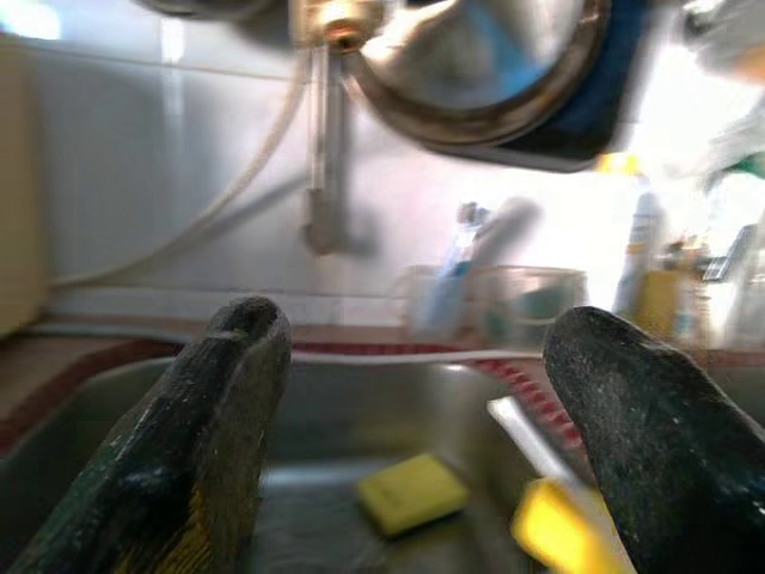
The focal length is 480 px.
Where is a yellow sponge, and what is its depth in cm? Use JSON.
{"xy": [418, 490], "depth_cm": 49.5}
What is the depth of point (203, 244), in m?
0.538
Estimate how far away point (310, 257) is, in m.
0.566
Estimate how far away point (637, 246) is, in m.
0.538
